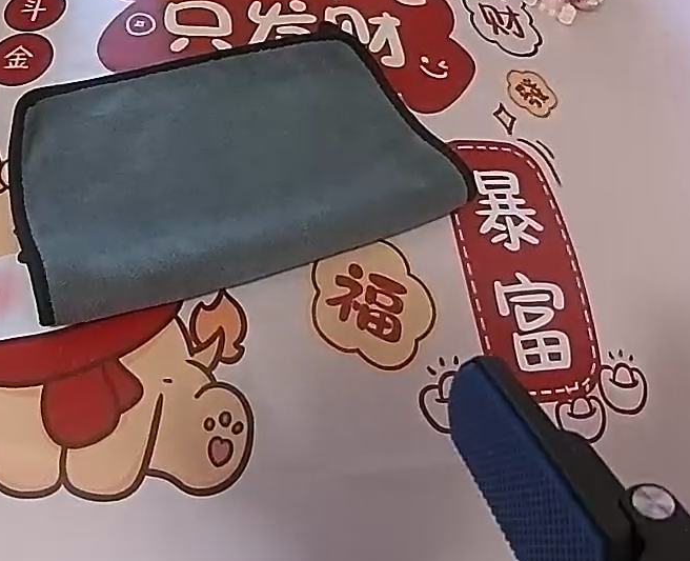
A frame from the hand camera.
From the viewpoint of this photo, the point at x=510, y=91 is 55 centimeters away.
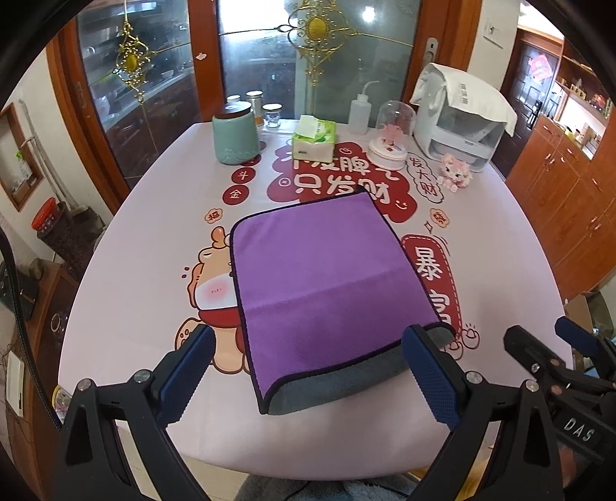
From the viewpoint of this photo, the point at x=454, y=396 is 6 centimeters away.
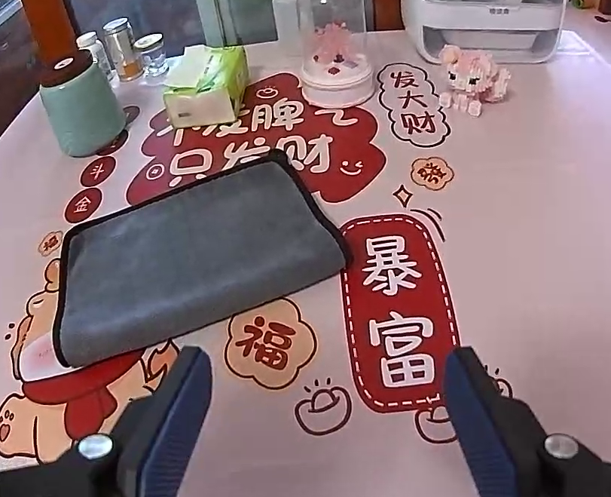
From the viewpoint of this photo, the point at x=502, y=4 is 58 centimeters away.
